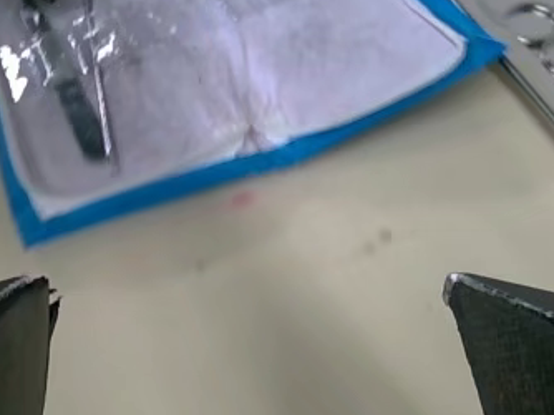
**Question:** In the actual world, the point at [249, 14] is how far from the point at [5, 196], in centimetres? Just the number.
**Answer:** 12.4

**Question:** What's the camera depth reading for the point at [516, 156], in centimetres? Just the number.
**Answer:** 24.8

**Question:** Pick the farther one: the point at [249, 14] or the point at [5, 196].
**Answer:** point at [249, 14]

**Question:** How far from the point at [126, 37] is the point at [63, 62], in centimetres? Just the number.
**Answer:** 2.8

